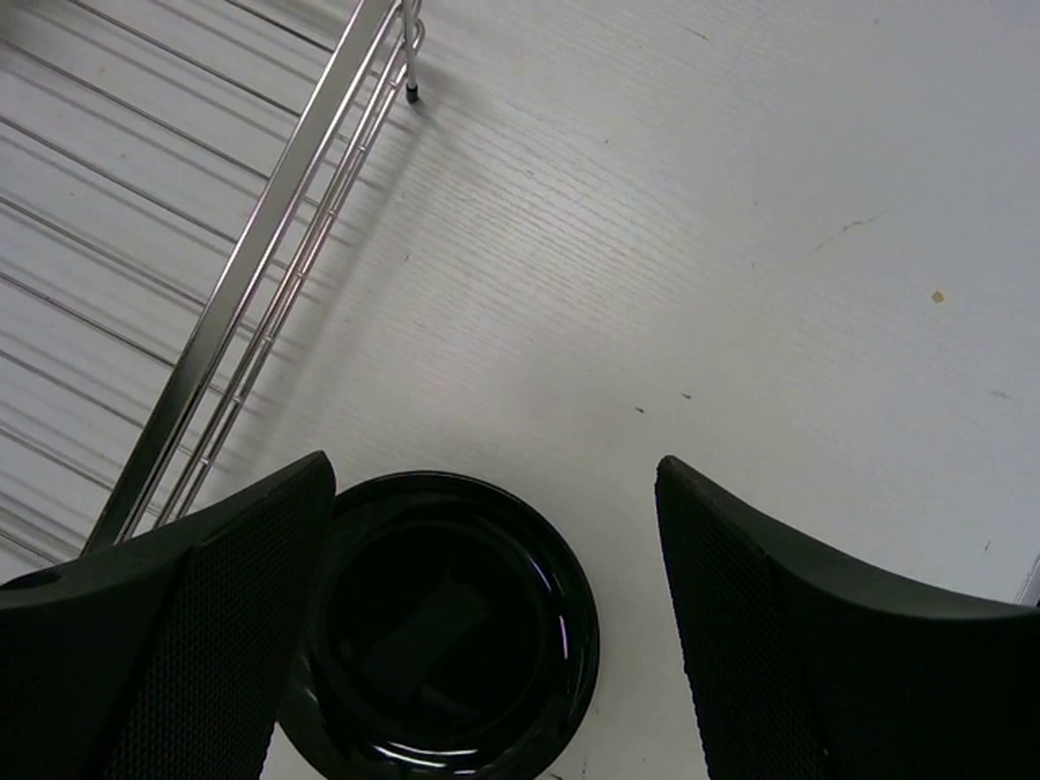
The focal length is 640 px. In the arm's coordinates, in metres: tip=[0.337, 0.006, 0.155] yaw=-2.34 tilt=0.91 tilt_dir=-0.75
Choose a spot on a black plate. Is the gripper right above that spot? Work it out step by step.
Black plate: pixel (446, 662)
Going straight down, the gripper lands at: (516, 443)
Offset right in the picture ≈ -0.031 m
Offset up in the picture ≈ -0.098 m
Picture right, in the arm's axes = (cos(yaw), sin(yaw)) = (cos(-2.34), sin(-2.34)) = (-0.696, -0.718)
Picture up, in the arm's axes = (-sin(yaw), cos(yaw)) = (0.718, -0.696)
Move = offset right · picture right + offset up · picture up = -0.031 · (-0.696, -0.718) + (-0.098) · (0.718, -0.696) = (-0.049, 0.090) m
Target = tip + move = (0.337, 0.006) + (-0.049, 0.090) = (0.288, 0.096) m
Distance to move = √((-0.049)² + 0.090²) = 0.102 m
Lined up (within 0.02 m)? 0.102 ≥ 0.02, so no
